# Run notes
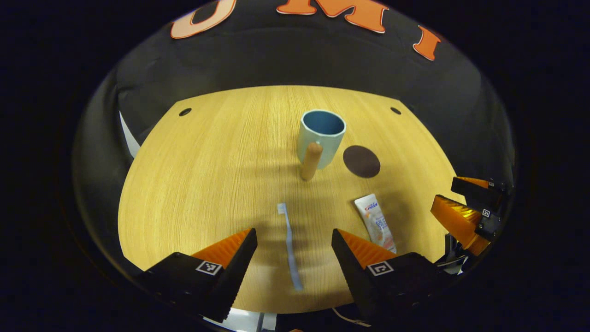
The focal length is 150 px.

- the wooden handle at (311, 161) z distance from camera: 205 mm
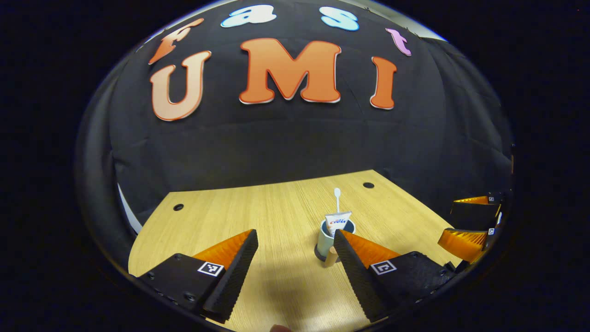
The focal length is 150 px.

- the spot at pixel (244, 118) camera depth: 424 mm
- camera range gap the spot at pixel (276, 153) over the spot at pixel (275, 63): 171 mm
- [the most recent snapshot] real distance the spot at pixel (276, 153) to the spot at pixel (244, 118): 176 mm
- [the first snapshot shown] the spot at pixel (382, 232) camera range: 174 mm
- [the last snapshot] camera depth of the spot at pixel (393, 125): 511 mm
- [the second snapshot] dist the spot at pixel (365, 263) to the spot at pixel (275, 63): 523 mm
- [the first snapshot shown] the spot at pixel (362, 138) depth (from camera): 329 mm
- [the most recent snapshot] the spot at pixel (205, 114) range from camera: 393 mm
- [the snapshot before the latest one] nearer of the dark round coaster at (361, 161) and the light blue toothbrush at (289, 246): The light blue toothbrush
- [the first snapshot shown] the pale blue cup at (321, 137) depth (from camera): 199 mm
